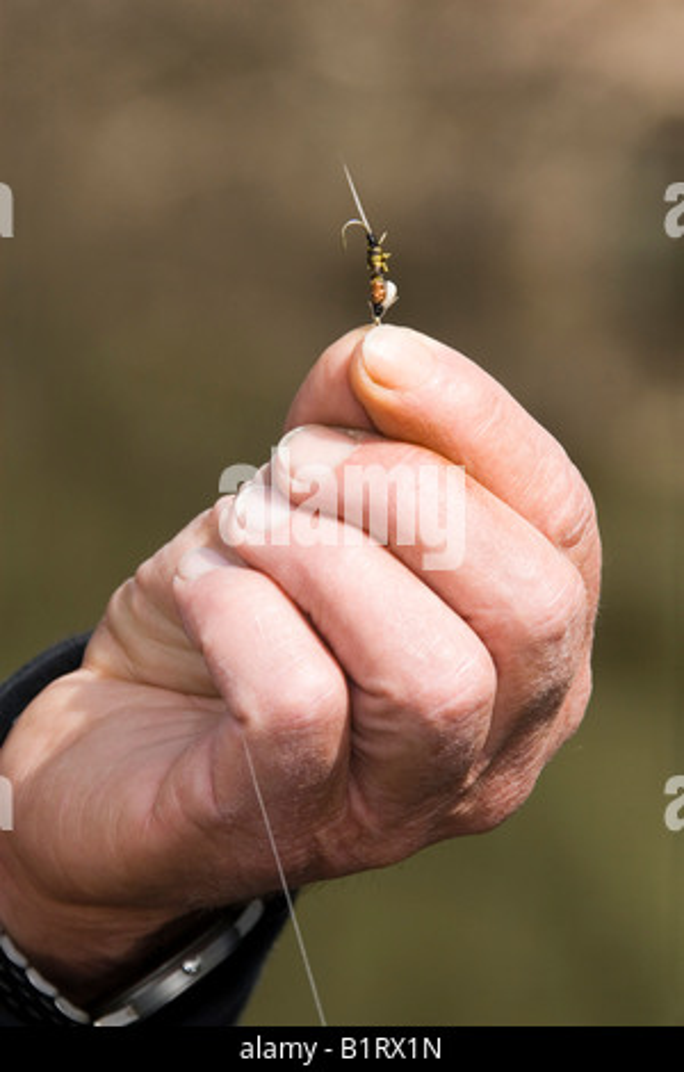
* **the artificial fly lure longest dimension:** 2.7 cm.
